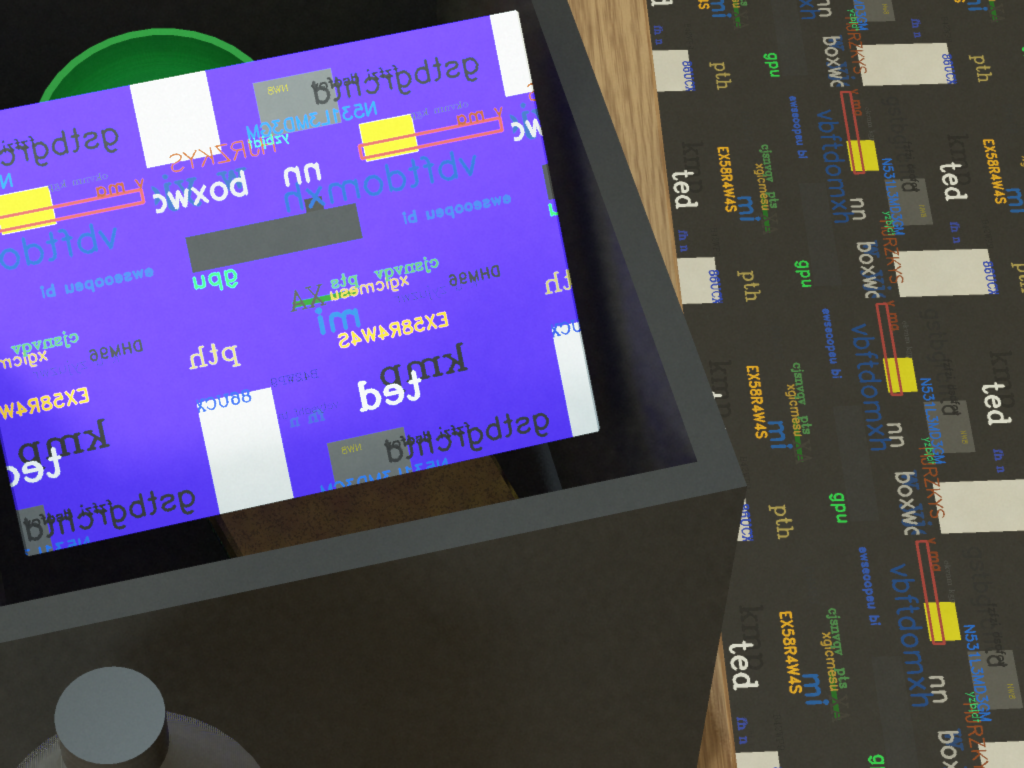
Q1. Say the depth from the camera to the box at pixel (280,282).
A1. The distance between the lens and the box at pixel (280,282) is 97.4 cm.

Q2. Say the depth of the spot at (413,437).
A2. The distance between the lens and the spot at (413,437) is 98.6 cm.

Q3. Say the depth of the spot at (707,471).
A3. The distance between the lens and the spot at (707,471) is 92.3 cm.

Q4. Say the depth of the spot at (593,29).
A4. The distance between the lens and the spot at (593,29) is 132.9 cm.

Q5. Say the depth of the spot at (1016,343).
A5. The distance between the lens and the spot at (1016,343) is 239.7 cm.

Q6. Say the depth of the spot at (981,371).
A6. The distance between the lens and the spot at (981,371) is 237.9 cm.

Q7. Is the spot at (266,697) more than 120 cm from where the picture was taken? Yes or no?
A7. no

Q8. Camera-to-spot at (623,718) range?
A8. The camera is separated from the spot at (623,718) by 103.4 cm.

